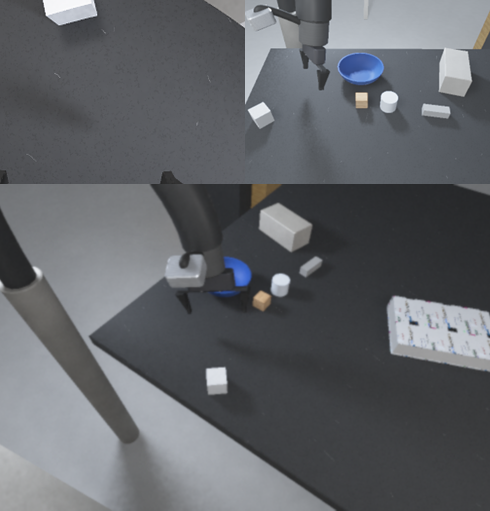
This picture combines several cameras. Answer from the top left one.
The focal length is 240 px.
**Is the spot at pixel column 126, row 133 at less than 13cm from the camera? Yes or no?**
No

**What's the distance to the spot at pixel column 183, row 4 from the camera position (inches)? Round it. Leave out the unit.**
7

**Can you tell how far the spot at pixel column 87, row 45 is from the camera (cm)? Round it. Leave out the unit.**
19

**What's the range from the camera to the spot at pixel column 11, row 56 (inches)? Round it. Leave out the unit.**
8

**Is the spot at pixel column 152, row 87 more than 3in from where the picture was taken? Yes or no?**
Yes

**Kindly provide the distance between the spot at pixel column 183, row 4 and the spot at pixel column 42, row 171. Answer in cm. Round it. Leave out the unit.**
19

